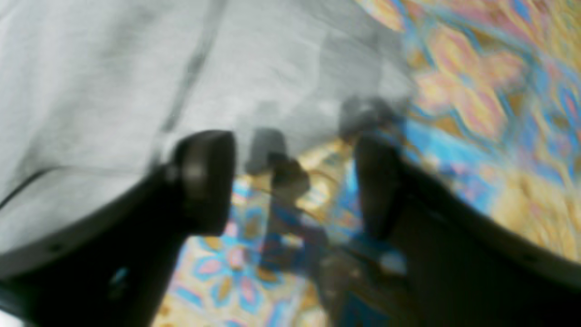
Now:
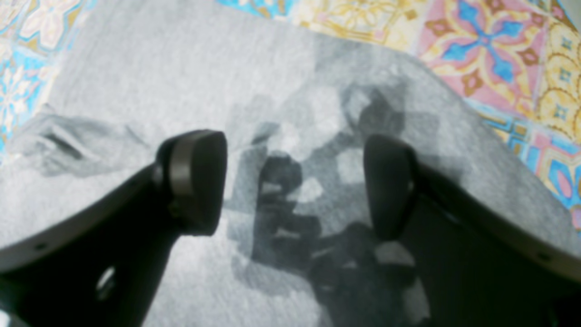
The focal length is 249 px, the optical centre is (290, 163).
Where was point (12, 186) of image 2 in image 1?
[49, 96]
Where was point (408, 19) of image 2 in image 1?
out of view
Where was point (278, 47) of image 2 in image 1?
out of view
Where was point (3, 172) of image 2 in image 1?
[41, 82]
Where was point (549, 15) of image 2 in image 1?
out of view
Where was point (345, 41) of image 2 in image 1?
out of view
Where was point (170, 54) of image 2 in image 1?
out of view
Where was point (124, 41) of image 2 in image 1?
out of view
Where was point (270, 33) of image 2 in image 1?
out of view
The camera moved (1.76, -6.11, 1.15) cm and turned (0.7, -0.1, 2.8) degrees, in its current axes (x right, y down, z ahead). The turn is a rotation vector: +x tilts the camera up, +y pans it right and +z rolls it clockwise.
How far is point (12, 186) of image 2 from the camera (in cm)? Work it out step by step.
Match in image 1: (49, 96)
Lens distortion: too large to triangulate
Depth ≈ 18.9 cm
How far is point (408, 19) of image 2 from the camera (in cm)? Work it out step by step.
Match in image 1: out of view, so can't triangulate
Depth ≈ 17.6 cm
